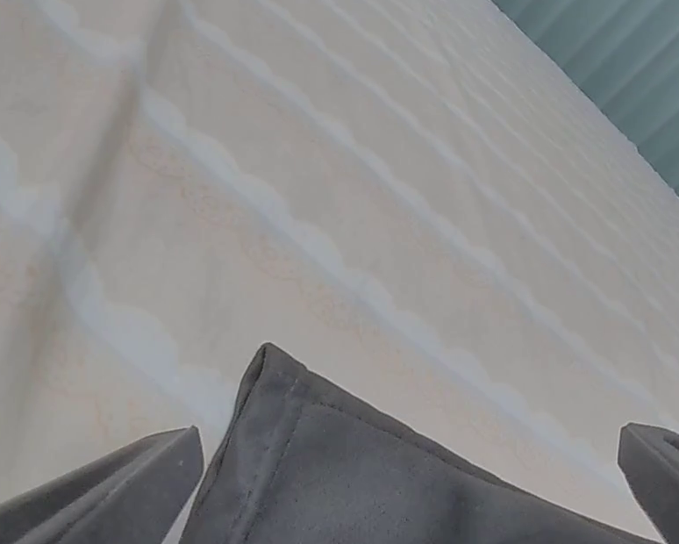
Which of the point at (x=158, y=477) or the point at (x=678, y=33) is the shorter distance from the camera?
1) the point at (x=678, y=33) 2) the point at (x=158, y=477)
Answer: 2
How far back from the lens is the point at (x=40, y=519)?
1) 11 cm 2) 6 cm
Answer: 2
For this image, determine the depth of the point at (x=266, y=47).
1) 39 cm 2) 100 cm 3) 63 cm 4) 25 cm
Answer: 4
Out of the point at (x=92, y=90) and the point at (x=91, y=212), which one is the farther away?
1) the point at (x=91, y=212) 2) the point at (x=92, y=90)
Answer: 2
How far is the point at (x=314, y=169) from me, looking through this camera?
1) 21 cm 2) 82 cm 3) 42 cm
Answer: 1
Kindly provide the distance between the point at (x=314, y=169) and the point at (x=158, y=477).
1) 7 cm 2) 16 cm
Answer: 2
